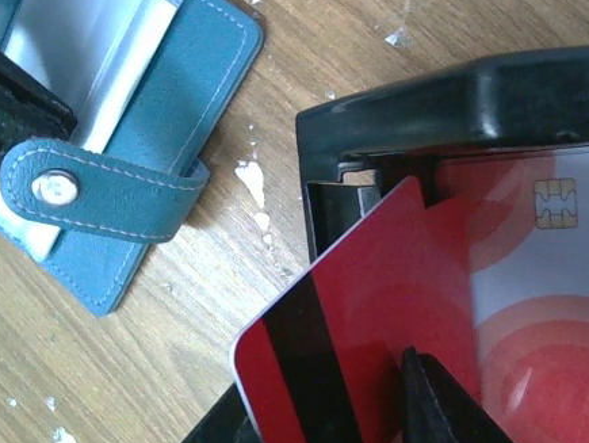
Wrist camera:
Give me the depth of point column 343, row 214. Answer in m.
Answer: roughly 0.114 metres
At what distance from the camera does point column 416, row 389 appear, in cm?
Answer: roughly 8.1 centimetres
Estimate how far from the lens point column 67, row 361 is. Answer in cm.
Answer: roughly 18.8 centimetres
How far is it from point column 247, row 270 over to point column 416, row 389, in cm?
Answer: roughly 8.3 centimetres
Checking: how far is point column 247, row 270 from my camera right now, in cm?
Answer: roughly 15.7 centimetres
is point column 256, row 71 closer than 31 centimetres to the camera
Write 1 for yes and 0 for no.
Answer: 1
